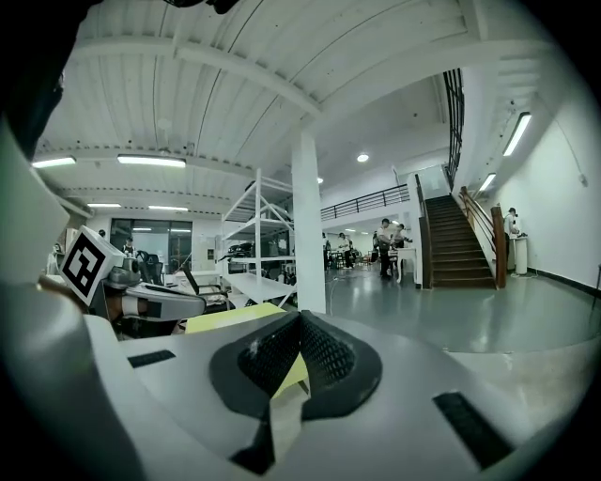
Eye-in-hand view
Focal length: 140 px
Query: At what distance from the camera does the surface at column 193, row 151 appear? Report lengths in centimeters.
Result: approx. 188.2cm
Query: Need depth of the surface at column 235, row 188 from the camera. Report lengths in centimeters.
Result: approx. 355.1cm
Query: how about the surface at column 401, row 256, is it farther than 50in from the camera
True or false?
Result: true
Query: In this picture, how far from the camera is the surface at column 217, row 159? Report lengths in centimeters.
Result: approx. 224.0cm
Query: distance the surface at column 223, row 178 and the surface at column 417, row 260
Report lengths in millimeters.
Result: approx. 4474mm
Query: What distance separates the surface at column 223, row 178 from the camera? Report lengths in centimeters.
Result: approx. 294.4cm
